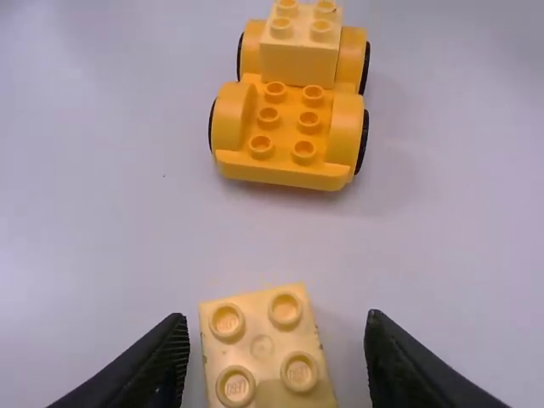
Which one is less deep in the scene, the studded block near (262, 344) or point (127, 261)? The studded block near (262, 344)
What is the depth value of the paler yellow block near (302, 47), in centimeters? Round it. 13 cm
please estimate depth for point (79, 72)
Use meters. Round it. 0.19 m
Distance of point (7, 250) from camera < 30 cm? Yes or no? Yes
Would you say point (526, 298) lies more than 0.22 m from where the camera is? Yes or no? No
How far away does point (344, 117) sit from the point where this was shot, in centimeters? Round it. 12 cm
